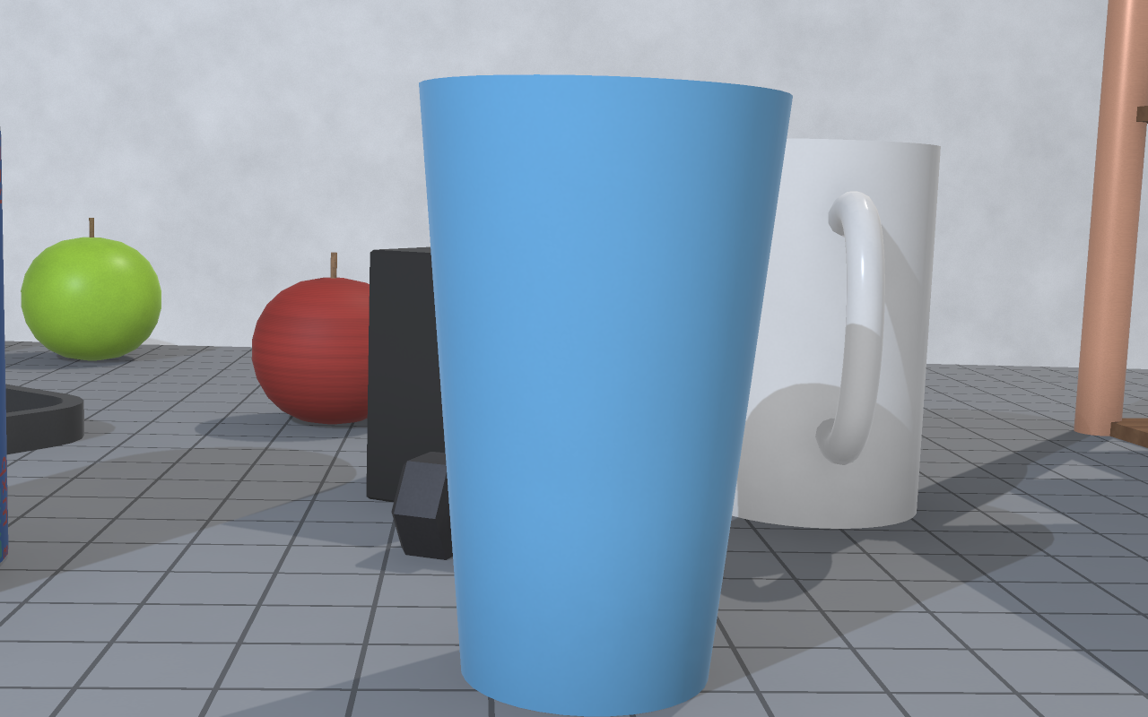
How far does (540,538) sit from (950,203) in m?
0.831

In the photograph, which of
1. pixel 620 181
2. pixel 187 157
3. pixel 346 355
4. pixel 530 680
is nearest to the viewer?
pixel 620 181

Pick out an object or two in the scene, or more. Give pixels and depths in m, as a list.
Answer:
- mug (810, 338): 0.391 m

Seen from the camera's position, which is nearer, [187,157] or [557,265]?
[557,265]

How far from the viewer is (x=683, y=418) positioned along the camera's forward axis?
0.241m

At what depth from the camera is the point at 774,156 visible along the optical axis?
0.246m

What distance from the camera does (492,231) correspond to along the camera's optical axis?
236 millimetres

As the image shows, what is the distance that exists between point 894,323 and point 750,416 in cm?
5.0

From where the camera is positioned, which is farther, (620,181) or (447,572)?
(447,572)

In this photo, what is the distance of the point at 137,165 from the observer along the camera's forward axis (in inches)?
37.90

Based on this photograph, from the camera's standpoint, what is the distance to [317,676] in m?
0.264

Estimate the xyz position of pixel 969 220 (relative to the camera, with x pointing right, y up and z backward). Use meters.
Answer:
(0.295, 0.103, -1.011)

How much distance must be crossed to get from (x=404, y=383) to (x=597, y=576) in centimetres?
17.4

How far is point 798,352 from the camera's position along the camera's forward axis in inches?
15.44

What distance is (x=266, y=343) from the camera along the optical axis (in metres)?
0.518

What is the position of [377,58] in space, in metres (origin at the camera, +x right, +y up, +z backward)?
(-0.140, 0.214, -0.965)

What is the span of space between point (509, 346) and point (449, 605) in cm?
9.6

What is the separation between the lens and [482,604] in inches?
9.98
